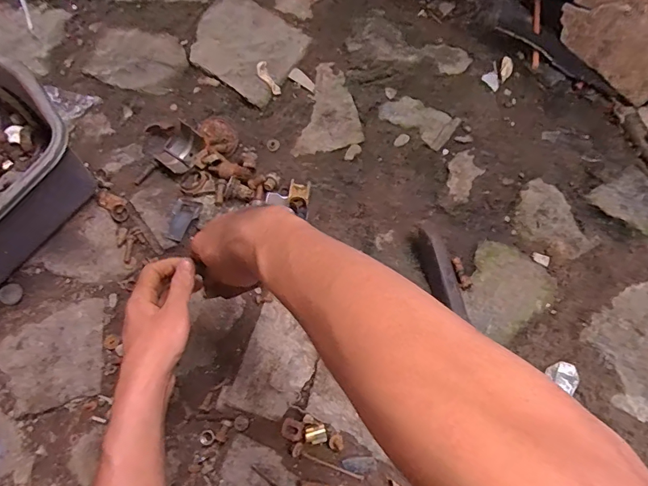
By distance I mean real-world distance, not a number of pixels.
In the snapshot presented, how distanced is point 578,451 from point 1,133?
27.39 inches

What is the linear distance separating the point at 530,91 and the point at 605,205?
8.01 inches

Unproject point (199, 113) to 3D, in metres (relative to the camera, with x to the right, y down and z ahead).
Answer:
(-0.182, -0.189, 0.643)

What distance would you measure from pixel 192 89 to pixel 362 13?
0.288 m

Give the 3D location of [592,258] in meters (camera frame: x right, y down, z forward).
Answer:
(0.344, 0.021, 0.568)

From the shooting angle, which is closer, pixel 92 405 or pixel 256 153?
pixel 92 405

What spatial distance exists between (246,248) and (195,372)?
0.921 ft

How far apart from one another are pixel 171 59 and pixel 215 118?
0.385 feet

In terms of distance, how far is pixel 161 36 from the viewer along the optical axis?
671 millimetres

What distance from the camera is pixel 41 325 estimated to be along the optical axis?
52.8 cm

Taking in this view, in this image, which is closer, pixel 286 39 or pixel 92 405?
pixel 92 405

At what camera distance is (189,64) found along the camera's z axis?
661 millimetres

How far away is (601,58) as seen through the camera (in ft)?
2.160

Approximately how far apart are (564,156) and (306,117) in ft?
1.198

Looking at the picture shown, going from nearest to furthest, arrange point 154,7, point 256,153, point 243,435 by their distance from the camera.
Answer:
1. point 243,435
2. point 256,153
3. point 154,7

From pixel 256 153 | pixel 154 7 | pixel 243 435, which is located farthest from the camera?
pixel 154 7

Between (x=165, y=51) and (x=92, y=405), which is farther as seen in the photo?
(x=165, y=51)

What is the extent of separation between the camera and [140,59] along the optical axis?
0.648m

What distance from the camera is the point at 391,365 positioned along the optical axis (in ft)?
0.542

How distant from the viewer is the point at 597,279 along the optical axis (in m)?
0.560

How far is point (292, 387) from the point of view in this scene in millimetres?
505

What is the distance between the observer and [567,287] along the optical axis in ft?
1.824

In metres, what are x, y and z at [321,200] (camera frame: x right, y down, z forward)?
(-0.004, -0.056, 0.585)
